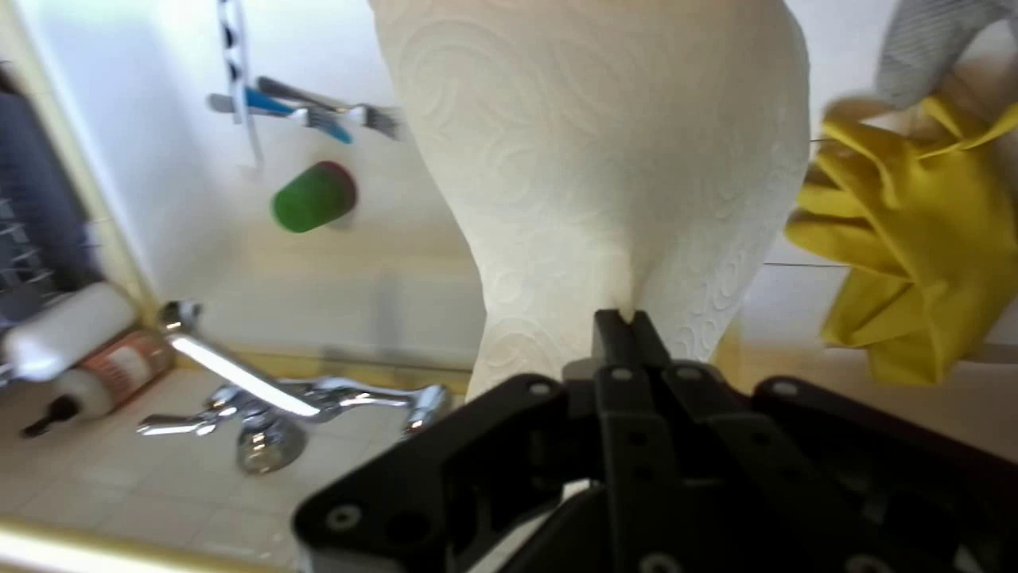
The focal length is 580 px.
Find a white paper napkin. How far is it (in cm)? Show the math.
Pixel: (588, 150)
Edge pixels: (444, 196), (809, 134)
Size in pixels = sqrt((809 - 444)^2 + (196 - 134)^2) = 370 px
Real size ≈ 11.0 cm
Distance = focal length * real size / size in pixels = 580 * 11.0 / 370 = 17.2 cm
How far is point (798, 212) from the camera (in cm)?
47.7
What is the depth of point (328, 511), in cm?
8.6
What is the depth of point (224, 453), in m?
0.641
